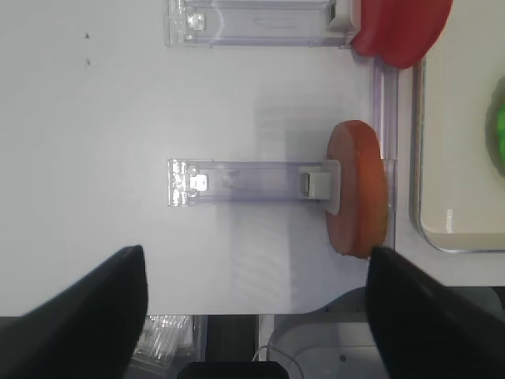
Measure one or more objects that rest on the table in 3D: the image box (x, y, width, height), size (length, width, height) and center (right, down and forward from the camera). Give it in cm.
clear plastic rail: [168, 159, 171, 48]; [12.7, 3.6, 4.4]; [-0.4, -0.4, 29.8] cm

